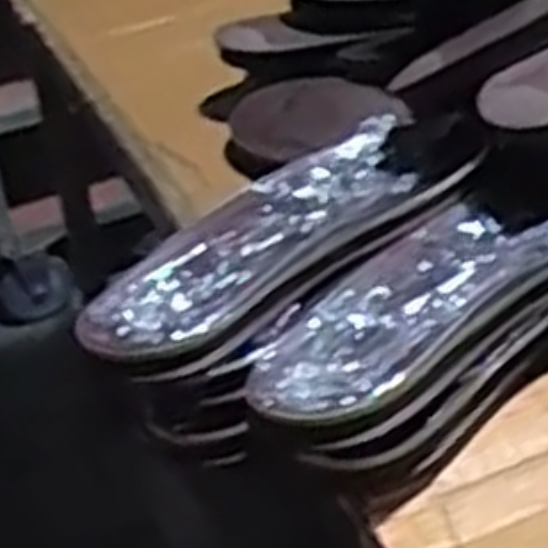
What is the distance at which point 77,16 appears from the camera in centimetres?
150.5

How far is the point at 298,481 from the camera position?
1.942 metres

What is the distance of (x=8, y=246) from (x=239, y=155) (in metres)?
1.493

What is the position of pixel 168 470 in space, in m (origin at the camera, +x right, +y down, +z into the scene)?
(-0.146, 0.272, 1.931)

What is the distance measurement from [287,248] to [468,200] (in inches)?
4.02

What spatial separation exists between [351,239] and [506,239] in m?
0.078

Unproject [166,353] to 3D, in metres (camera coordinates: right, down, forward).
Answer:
(-0.048, 0.035, 0.619)

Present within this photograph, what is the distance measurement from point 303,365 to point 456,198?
15.9cm

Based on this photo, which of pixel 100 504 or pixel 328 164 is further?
pixel 100 504

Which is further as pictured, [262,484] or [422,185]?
[262,484]

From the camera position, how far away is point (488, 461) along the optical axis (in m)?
0.606

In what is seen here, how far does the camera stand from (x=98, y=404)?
2.172 meters

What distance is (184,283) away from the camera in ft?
2.165

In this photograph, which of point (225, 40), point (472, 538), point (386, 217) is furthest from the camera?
point (225, 40)

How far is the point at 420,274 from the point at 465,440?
83 millimetres

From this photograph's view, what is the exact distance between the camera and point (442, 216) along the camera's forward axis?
0.695 meters

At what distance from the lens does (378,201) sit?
71.6 centimetres

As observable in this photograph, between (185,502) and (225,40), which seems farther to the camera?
(185,502)

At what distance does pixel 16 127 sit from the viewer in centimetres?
235.9

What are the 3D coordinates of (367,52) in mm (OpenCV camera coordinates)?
(69, -163, 987)

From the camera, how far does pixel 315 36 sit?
100.4 cm

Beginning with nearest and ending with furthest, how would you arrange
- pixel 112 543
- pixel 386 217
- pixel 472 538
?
pixel 472 538 < pixel 386 217 < pixel 112 543

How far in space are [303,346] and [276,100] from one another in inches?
13.98
